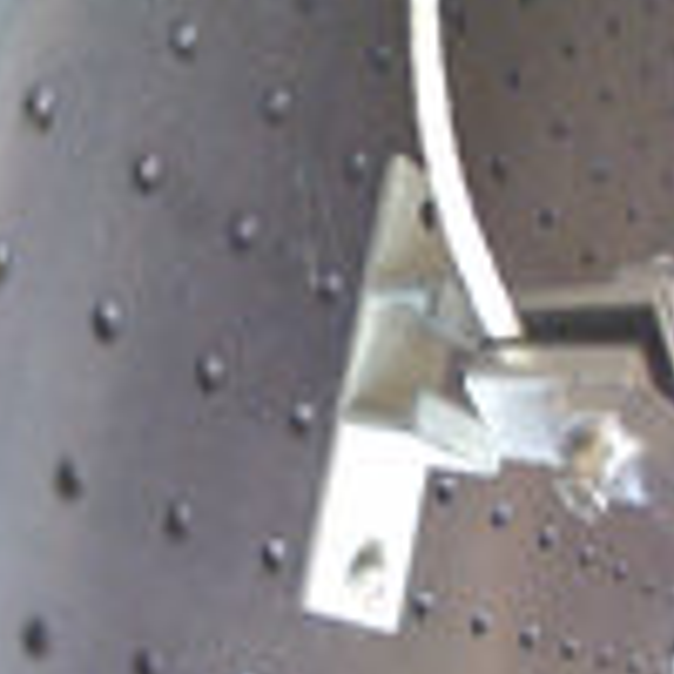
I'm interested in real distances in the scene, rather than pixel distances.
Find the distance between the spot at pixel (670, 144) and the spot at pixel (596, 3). About 2.4 in.
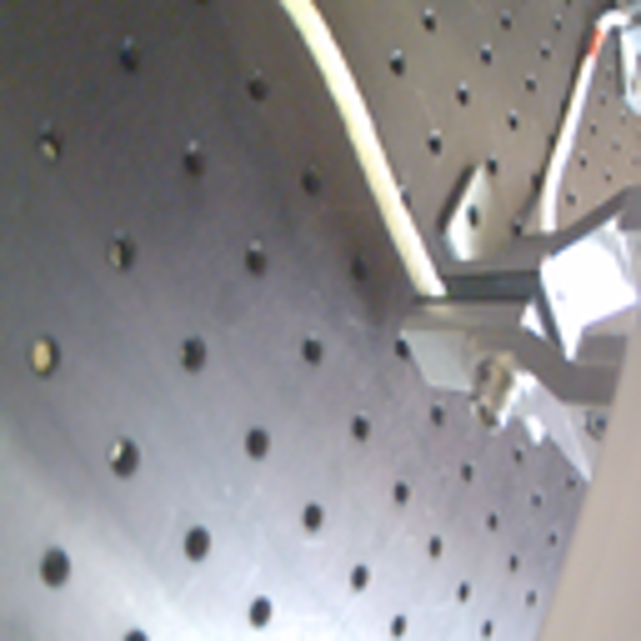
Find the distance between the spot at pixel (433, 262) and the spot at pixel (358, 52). About 2.2 in.
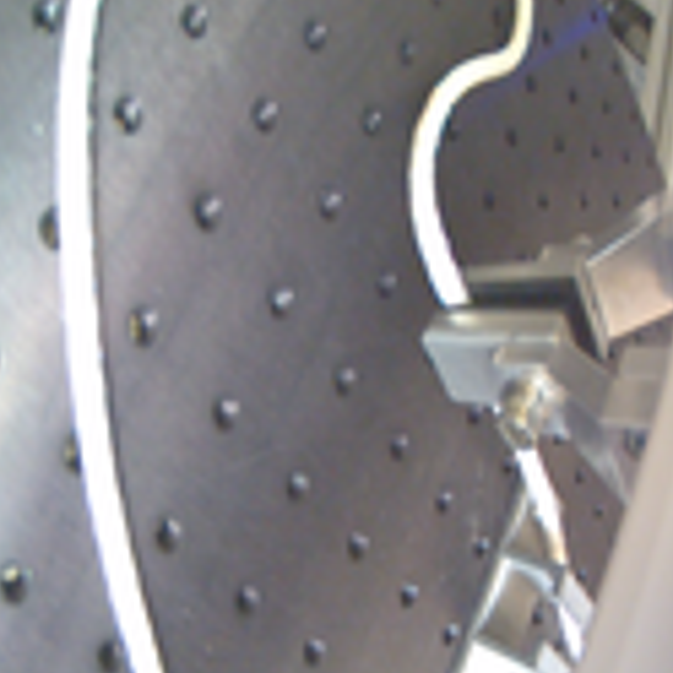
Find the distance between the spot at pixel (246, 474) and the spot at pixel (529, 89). About 6.0 in.
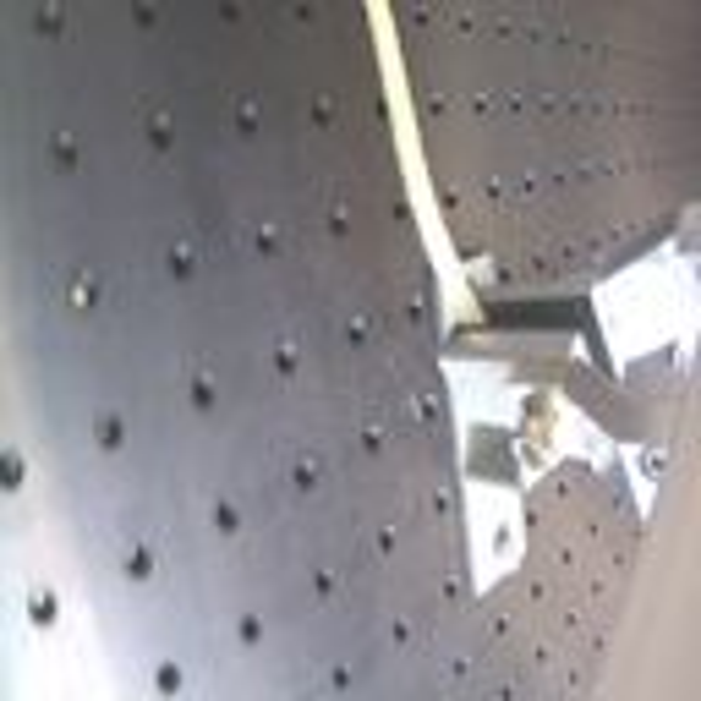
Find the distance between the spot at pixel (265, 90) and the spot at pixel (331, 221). About 1.3 in.
